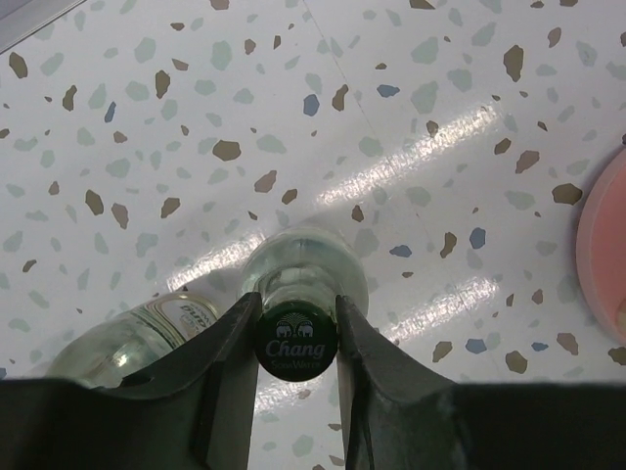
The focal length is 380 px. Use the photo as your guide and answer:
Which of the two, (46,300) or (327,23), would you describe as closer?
(327,23)

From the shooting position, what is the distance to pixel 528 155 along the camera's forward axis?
0.274m

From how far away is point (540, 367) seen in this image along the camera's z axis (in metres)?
0.284

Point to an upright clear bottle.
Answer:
(295, 345)

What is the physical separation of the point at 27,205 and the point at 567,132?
412 mm

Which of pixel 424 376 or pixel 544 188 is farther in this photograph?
pixel 544 188

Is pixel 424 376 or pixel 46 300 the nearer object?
pixel 424 376

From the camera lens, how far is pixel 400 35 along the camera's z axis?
0.273 metres

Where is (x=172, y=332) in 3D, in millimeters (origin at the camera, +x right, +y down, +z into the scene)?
(-80, 52, 208)

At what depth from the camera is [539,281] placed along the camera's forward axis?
0.919 ft

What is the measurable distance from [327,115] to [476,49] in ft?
0.383

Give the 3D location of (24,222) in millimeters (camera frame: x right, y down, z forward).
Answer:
(-233, -12, 298)

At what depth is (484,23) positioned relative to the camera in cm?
27.0

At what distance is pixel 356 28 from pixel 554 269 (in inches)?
8.98

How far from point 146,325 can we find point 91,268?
5.29 inches

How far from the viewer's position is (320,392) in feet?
0.966

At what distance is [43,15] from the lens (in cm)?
28.7

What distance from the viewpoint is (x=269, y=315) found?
0.392 feet
